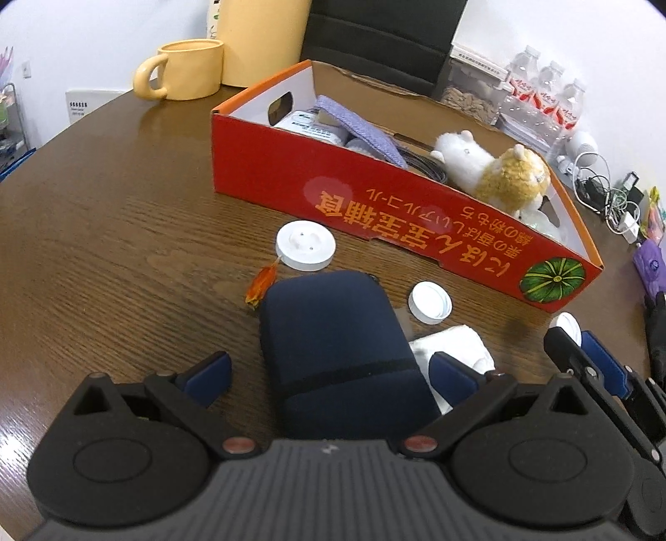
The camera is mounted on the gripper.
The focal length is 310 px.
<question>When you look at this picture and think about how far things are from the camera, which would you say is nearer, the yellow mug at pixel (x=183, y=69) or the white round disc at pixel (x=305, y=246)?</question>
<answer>The white round disc.</answer>
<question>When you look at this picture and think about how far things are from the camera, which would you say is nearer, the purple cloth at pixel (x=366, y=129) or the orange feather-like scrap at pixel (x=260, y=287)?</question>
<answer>The orange feather-like scrap.</answer>
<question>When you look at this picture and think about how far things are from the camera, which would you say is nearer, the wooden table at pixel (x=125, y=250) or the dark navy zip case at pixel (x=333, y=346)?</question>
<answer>The dark navy zip case.</answer>
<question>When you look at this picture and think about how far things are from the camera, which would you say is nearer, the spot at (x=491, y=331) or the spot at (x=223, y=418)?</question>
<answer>The spot at (x=223, y=418).</answer>
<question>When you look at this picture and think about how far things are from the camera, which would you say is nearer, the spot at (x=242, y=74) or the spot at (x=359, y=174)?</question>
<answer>The spot at (x=359, y=174).</answer>
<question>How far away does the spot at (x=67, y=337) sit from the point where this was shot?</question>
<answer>5.3 inches.</answer>
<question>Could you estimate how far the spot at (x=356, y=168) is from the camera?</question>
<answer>7.2 inches.</answer>
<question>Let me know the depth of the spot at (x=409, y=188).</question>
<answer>7.3 inches.</answer>
